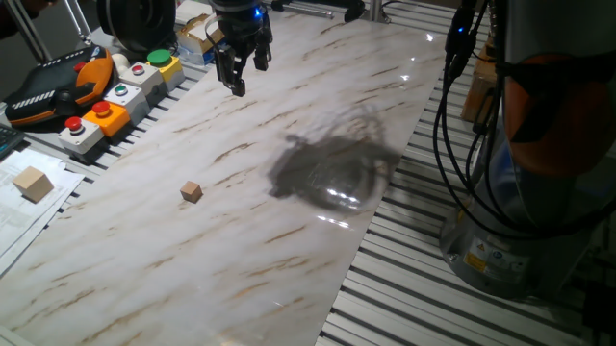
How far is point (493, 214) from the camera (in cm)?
68.0
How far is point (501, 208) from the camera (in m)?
0.670
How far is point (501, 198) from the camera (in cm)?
67.2
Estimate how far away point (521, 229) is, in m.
0.663
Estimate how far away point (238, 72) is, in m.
0.778
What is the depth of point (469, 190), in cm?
72.8
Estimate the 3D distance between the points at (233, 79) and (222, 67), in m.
0.029
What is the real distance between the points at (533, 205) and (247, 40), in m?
0.535
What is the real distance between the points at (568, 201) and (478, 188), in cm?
12.4
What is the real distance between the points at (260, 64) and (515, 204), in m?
0.522
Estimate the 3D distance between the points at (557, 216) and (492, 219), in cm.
9.0
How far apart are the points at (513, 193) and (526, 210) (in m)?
0.030
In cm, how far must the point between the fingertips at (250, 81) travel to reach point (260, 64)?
4.4
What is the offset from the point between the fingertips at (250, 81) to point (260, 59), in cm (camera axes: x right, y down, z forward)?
1.8, -4.4, 0.8
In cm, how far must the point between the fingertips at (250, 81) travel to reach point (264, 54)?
5.7
